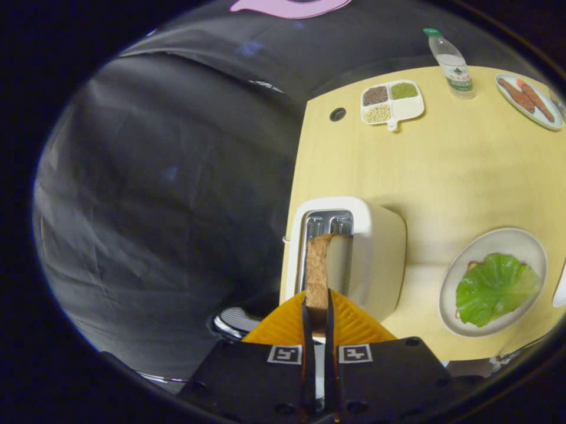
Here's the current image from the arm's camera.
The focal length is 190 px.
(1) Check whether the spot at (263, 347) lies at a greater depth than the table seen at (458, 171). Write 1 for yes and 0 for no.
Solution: 0
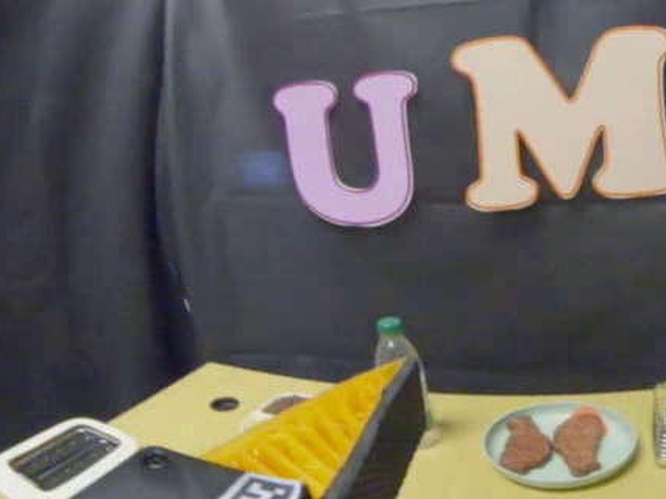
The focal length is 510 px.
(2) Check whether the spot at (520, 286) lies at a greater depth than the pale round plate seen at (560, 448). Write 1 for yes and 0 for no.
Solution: 1
